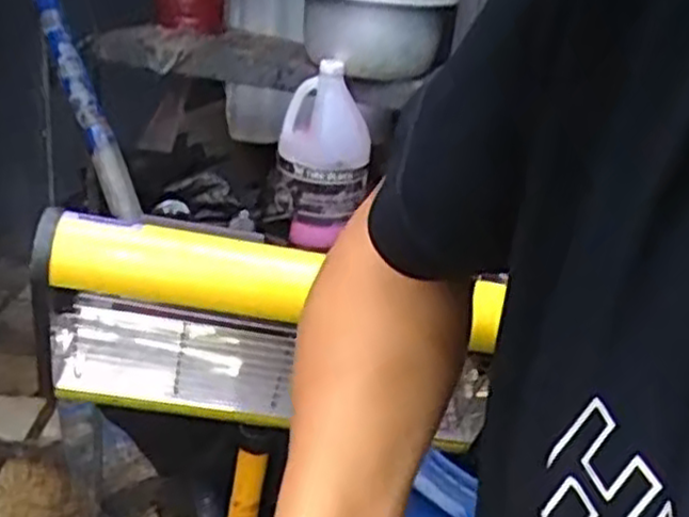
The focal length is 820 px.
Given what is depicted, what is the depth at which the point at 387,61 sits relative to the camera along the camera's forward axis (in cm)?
128.0

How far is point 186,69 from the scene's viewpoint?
142.0cm

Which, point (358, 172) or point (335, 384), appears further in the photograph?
point (358, 172)

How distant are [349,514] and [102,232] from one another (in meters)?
0.341

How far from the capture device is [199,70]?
1451 mm

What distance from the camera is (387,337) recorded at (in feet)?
1.261

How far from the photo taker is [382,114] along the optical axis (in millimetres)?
1347

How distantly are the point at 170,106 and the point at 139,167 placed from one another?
0.147 metres

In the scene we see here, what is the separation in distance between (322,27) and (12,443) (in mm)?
1319

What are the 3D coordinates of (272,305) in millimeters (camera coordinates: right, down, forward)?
(-57, 37, 644)

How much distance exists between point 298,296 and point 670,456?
45.4 centimetres

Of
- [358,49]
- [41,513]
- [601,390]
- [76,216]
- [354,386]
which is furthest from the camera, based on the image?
[41,513]

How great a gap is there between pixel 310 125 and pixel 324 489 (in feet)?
3.185

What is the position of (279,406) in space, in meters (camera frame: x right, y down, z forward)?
(-0.057, 0.132, 0.726)

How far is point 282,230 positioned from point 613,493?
1.114 metres

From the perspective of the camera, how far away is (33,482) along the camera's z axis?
72.58 inches

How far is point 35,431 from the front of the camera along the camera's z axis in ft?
6.526

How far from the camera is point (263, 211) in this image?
1313mm

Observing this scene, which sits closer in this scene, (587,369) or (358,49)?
(587,369)

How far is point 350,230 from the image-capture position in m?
0.432

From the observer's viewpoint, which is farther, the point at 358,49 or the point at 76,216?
the point at 358,49

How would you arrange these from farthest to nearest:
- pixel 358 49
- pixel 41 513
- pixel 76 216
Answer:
pixel 41 513 > pixel 358 49 > pixel 76 216

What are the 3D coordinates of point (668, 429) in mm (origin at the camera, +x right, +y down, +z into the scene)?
(81, 43, 207)
